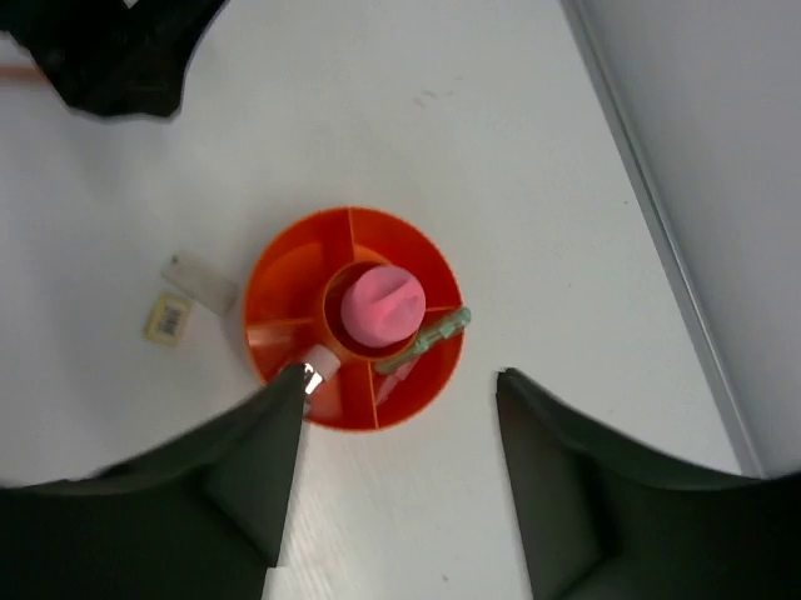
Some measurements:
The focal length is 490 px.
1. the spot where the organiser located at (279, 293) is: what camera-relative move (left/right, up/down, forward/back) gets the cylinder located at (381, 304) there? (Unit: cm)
Left by 8.3 centimeters / up by 0.9 centimeters / forward by 10.8 centimeters
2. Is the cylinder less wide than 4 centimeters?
No
